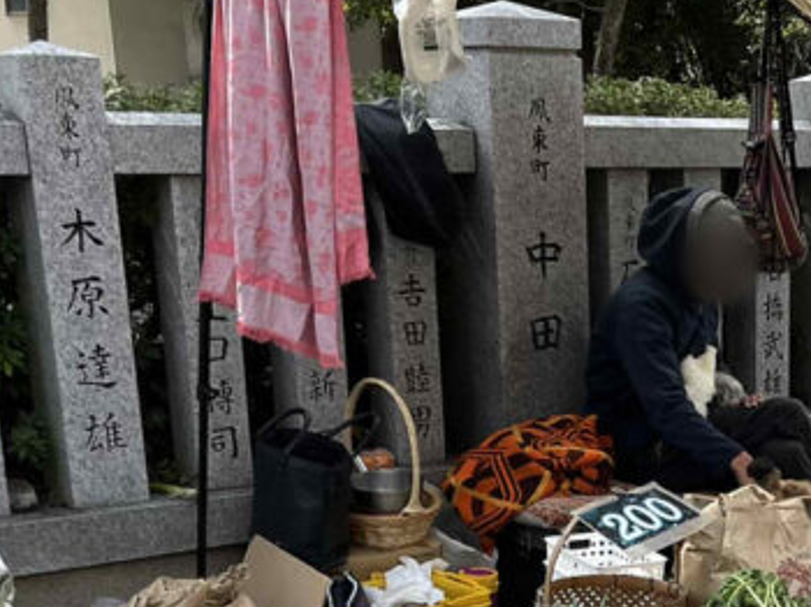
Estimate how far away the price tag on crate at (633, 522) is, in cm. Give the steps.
Edges: (576, 521), (706, 521)
True size ≈ 37.0 cm
Apparent size = 706 - 576 = 130 px
Focal length ≈ 1320 px
Distance from the camera = focal length * true size / apparent size = 1320 * 37.0 / 130 = 375.7 cm
